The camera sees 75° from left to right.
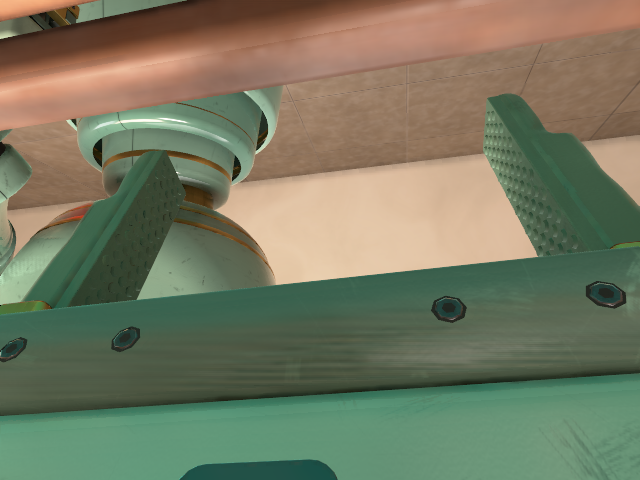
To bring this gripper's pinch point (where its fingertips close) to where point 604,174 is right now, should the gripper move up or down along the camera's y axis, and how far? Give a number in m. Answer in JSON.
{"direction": "down", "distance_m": 0.017}

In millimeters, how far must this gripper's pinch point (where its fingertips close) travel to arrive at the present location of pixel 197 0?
78

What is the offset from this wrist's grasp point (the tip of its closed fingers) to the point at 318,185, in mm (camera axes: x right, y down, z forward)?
(-8, -237, 1916)

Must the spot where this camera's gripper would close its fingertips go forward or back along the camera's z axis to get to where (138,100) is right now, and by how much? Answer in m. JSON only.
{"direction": "forward", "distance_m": 0.033}

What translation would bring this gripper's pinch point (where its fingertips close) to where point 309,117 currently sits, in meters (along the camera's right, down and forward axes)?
(-0.041, -0.435, 1.445)

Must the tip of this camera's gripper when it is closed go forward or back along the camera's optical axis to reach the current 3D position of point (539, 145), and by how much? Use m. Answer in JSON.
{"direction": "back", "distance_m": 0.042}

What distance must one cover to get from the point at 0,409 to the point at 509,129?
0.128 m

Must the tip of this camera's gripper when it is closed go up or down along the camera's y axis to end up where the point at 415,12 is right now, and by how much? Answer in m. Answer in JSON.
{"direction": "up", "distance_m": 0.046}

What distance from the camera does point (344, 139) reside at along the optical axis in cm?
176.7

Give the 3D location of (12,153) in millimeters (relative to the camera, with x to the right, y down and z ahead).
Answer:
(-232, -65, 316)

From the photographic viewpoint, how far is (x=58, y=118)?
0.194 m

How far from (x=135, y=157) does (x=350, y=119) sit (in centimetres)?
120.4

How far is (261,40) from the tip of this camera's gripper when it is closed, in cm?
4.7

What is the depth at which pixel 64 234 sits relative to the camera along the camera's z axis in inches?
17.10

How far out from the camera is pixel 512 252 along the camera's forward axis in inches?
71.04

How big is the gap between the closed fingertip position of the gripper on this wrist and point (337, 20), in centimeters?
4.6

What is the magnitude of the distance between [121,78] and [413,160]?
6.286 ft

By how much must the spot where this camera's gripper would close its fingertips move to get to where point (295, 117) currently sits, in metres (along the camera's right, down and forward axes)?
(-0.094, -0.434, 1.442)

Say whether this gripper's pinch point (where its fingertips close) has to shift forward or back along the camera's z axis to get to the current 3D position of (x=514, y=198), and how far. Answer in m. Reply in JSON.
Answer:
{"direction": "back", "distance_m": 0.031}

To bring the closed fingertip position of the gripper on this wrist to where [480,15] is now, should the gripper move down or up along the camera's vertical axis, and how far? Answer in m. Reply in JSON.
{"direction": "up", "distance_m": 0.045}
